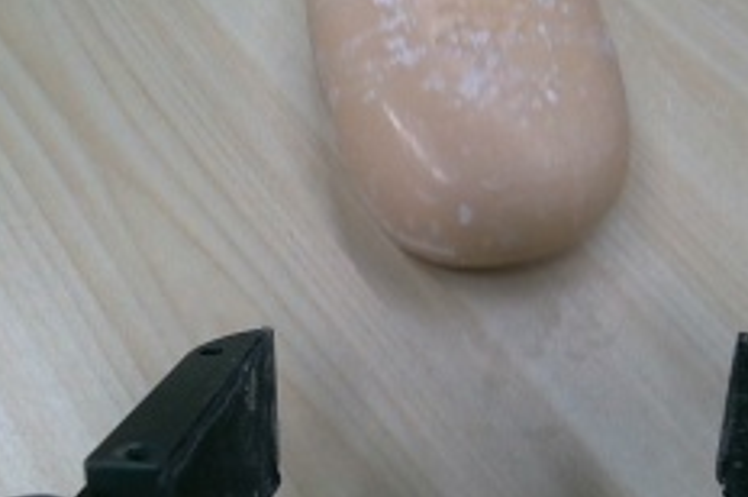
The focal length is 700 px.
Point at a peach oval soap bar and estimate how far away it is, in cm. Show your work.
Location: (469, 88)
Endpoints: (324, 101), (623, 101)
Span in the image = 623 − 324 = 299 px
Physical span ≈ 5.6 cm
Distance = focal length × physical span ÷ span in the image = 700 × 5.6 ÷ 299 = 13.1 cm
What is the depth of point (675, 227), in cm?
14.9
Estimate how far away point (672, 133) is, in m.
0.16
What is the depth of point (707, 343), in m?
0.14
